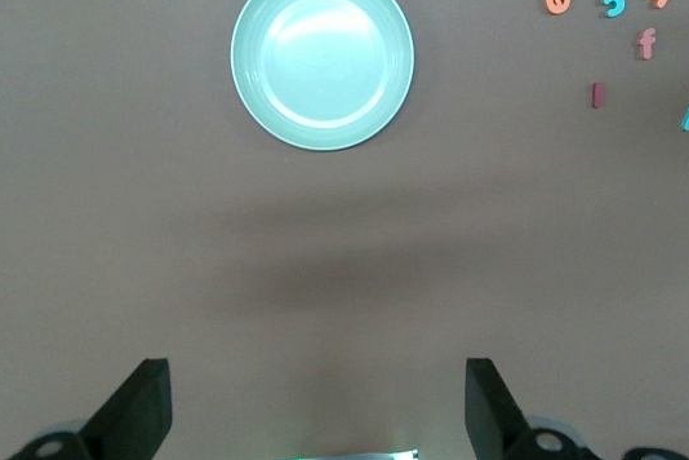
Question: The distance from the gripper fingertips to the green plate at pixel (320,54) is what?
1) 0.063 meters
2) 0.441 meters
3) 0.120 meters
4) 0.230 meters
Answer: 2

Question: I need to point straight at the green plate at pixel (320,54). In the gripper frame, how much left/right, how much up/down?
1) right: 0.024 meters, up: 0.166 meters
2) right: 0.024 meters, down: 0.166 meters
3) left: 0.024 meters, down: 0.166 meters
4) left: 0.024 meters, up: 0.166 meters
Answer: 4

